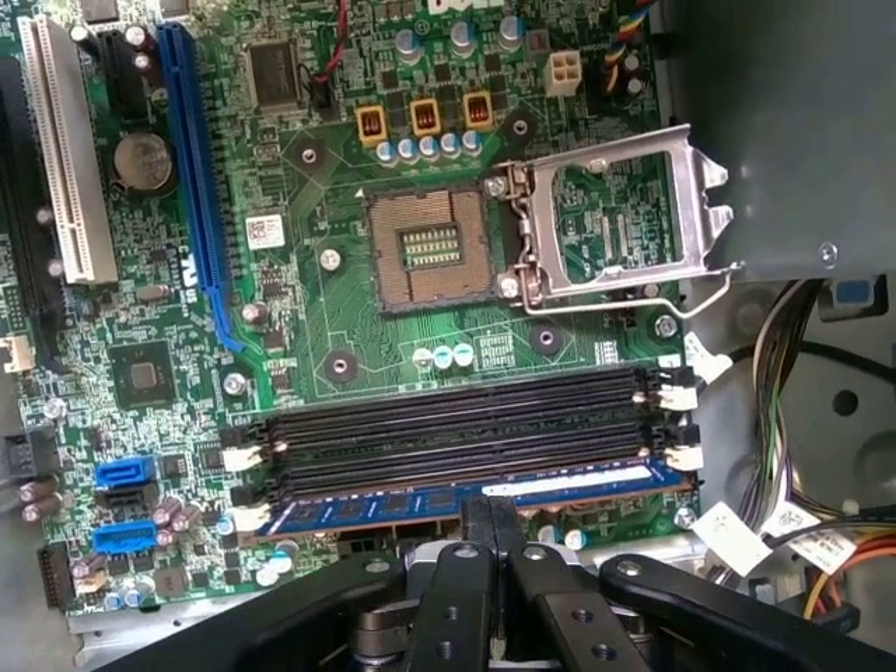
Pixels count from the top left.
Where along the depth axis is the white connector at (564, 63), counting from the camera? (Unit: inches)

Approx. 7.1 inches.

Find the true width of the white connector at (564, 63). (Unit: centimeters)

Approx. 1.2 centimeters.

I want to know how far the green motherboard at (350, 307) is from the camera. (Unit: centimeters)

Approx. 19.9 centimeters.

